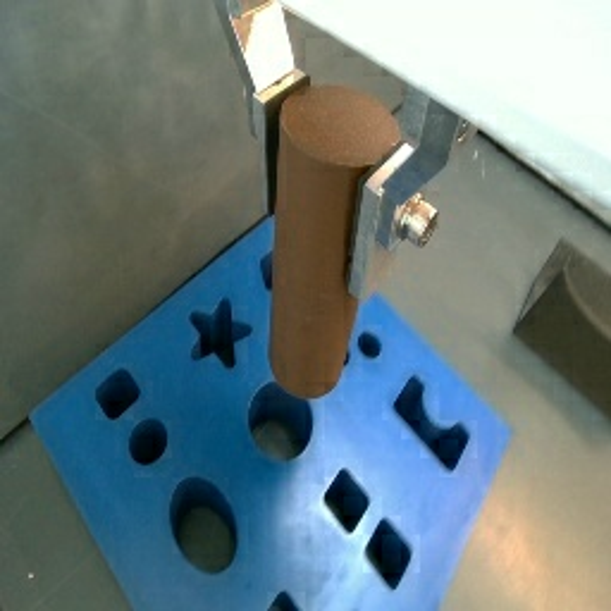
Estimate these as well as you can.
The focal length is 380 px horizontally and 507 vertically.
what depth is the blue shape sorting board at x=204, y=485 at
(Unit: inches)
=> 9.2 inches
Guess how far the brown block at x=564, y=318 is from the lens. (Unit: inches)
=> 13.6 inches
